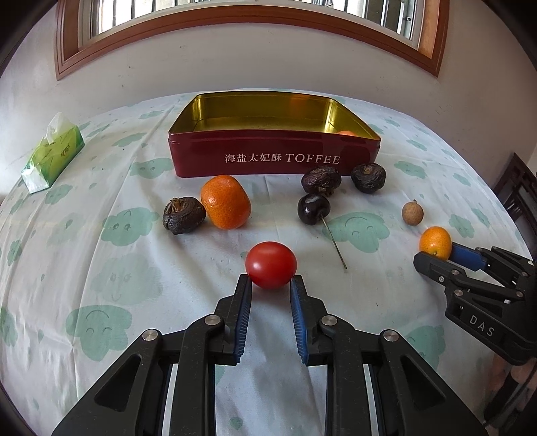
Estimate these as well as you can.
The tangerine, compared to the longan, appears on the left side in the image.
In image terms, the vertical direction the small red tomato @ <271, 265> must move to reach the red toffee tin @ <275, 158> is up.
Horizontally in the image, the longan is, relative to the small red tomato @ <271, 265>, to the right.
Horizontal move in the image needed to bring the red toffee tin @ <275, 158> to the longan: right.
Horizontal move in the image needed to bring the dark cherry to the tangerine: left.
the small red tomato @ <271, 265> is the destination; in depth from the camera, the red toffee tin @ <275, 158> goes closer
